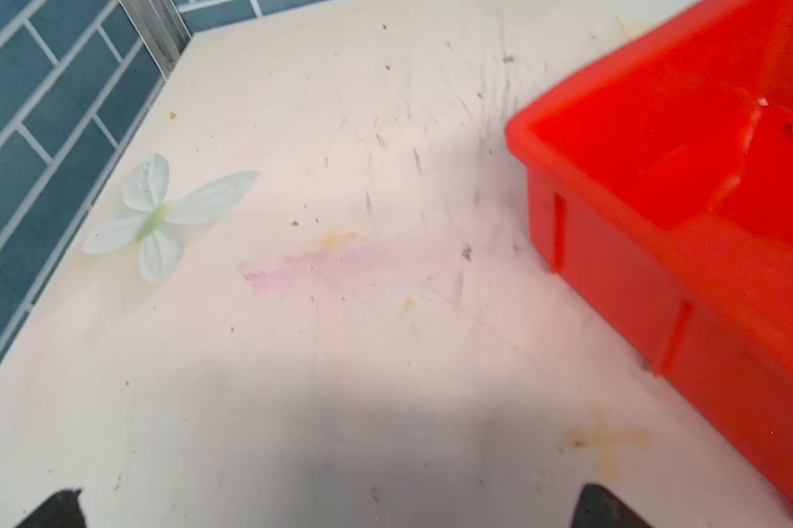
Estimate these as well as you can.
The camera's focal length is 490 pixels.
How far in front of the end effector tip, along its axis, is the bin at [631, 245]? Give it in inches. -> 2 in
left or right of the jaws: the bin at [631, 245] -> Right
